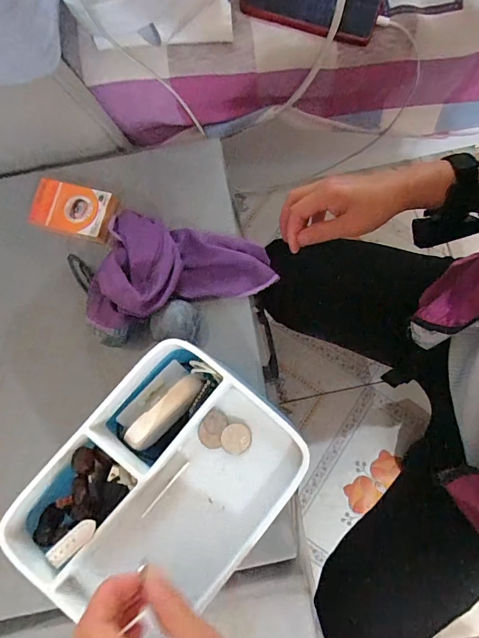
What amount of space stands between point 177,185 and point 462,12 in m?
0.412

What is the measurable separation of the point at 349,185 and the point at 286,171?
1.501 feet

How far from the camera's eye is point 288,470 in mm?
309

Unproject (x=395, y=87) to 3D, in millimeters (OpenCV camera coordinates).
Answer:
(225, -330, 553)

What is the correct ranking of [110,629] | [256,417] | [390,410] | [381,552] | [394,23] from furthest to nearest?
1. [390,410]
2. [381,552]
3. [394,23]
4. [256,417]
5. [110,629]

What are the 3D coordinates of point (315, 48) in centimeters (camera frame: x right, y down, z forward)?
(9.7, -33.4, 49.0)

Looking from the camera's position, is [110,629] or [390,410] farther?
[390,410]

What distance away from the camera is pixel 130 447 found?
34.0 cm

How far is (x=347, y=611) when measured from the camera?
50.6 cm

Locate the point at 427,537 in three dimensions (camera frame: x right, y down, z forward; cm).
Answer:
(26.2, 30.1, 53.1)

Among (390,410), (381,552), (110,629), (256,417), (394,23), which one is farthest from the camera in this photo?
(390,410)

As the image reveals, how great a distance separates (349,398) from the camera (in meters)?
0.835

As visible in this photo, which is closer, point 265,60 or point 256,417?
point 256,417

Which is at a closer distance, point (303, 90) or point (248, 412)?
point (248, 412)

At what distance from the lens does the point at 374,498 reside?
0.787 meters

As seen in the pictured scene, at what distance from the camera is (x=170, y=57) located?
19.30 inches

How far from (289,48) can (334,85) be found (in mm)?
80

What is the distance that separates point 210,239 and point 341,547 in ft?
1.490

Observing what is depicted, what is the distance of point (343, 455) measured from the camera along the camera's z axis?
81.5cm

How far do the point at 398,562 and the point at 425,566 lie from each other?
3.4cm

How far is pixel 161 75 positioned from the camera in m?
0.497

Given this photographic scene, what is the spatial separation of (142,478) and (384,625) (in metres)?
0.409

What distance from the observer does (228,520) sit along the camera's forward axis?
0.317 metres
